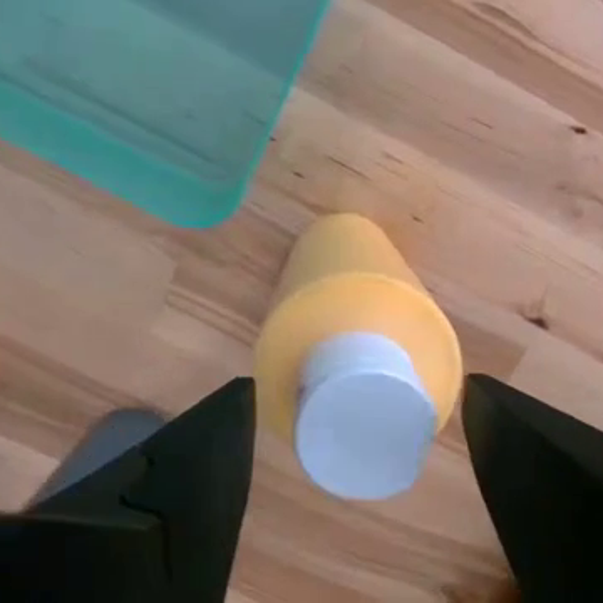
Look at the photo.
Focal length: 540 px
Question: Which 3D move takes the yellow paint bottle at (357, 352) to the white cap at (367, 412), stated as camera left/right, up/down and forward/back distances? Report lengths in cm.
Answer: Right 0.1 cm / down 1.0 cm / back 0.6 cm

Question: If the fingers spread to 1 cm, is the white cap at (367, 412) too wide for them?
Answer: Yes

